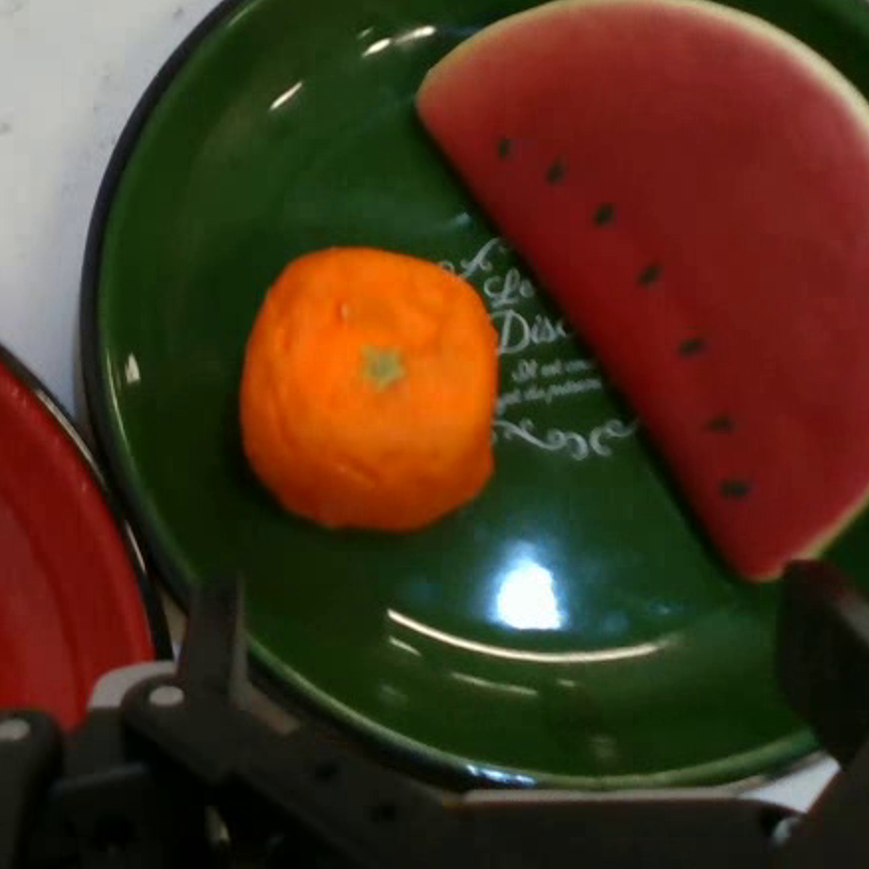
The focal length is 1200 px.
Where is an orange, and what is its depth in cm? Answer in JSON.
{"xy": [368, 387], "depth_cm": 25.5}
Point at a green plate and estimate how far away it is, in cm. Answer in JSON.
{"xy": [227, 137], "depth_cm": 31.5}
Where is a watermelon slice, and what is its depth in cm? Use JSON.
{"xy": [681, 254], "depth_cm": 28.5}
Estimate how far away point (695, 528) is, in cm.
29.3
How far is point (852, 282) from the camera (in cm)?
26.5
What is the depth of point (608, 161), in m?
0.292
